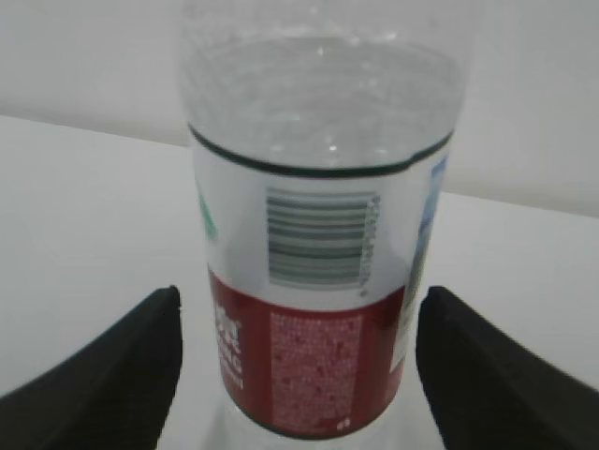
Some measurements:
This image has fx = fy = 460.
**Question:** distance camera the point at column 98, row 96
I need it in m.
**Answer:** 0.373 m.

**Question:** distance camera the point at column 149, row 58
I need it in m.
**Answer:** 0.340 m.

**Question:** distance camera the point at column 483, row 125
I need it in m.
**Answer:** 0.296 m.

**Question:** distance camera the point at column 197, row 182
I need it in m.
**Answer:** 0.319 m.

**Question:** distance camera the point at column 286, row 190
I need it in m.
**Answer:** 0.091 m.

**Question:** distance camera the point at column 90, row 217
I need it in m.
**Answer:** 0.284 m.

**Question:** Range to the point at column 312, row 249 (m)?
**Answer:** 0.099 m.

